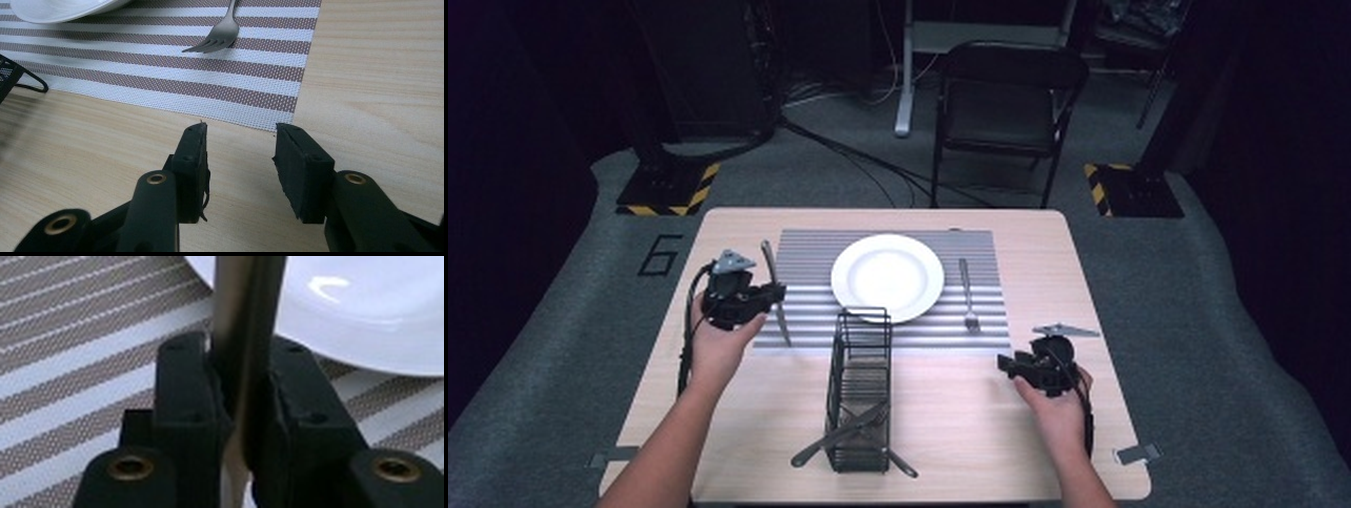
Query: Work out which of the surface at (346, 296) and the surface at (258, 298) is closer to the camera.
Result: The surface at (258, 298)
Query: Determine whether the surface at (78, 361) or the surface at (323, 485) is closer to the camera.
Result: The surface at (323, 485)
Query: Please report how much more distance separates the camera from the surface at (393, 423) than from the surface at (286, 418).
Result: 17.4 cm
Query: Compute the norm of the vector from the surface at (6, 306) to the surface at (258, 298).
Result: 21.0 cm
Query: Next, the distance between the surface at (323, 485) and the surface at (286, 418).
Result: 1.1 cm
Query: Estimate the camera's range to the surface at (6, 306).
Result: 25.9 cm
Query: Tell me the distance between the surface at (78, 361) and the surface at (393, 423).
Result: 14.3 cm
